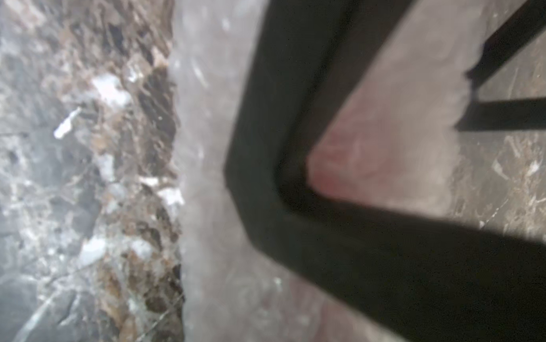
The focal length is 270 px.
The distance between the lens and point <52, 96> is 2.9 in.
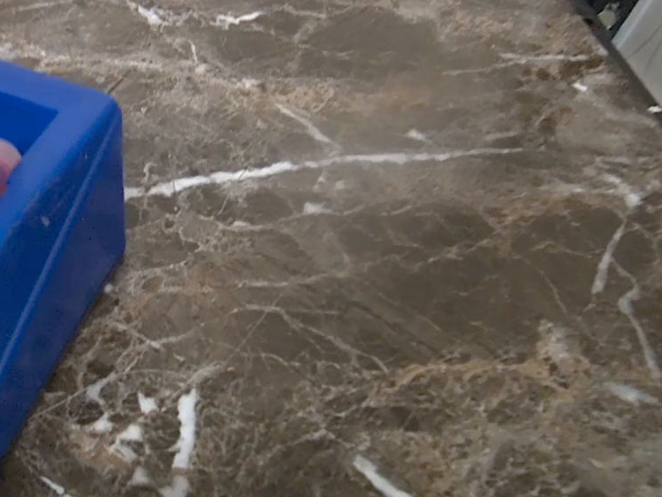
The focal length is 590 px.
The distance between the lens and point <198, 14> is 13.1 in.
